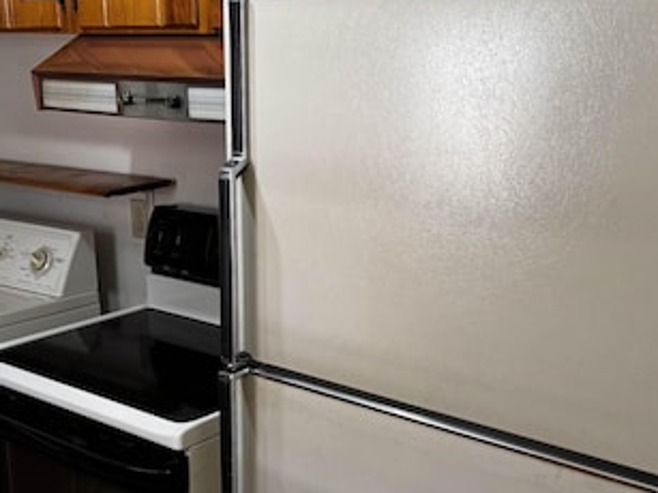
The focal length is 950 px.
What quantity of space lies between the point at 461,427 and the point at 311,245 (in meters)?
0.36

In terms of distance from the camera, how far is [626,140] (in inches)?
44.8

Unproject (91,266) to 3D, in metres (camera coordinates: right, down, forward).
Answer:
(-0.69, 0.06, 2.75)

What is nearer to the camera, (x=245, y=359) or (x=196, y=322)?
(x=245, y=359)

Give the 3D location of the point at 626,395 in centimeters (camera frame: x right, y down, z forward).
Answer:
(37, 19, 118)

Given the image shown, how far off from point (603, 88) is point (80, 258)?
189 cm

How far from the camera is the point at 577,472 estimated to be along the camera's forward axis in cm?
124

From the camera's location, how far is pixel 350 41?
1373mm

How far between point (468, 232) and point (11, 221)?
6.46 ft

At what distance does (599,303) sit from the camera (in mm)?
1189

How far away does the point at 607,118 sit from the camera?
45.1 inches

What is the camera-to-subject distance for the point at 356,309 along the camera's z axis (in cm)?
143

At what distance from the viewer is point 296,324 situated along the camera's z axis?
59.6 inches

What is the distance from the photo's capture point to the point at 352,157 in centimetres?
139

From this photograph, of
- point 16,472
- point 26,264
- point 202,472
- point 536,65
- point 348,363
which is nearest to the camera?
point 536,65

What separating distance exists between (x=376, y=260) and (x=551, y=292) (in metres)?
0.27

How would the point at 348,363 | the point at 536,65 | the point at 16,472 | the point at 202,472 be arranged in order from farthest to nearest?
the point at 16,472
the point at 202,472
the point at 348,363
the point at 536,65

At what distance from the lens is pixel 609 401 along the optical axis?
1.20 m

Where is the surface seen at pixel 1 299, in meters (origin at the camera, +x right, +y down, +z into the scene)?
(-0.93, 0.15, 2.68)

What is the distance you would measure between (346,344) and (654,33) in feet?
2.06

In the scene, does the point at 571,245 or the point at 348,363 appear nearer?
the point at 571,245

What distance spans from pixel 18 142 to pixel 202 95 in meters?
1.18

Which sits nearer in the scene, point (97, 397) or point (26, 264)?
point (97, 397)
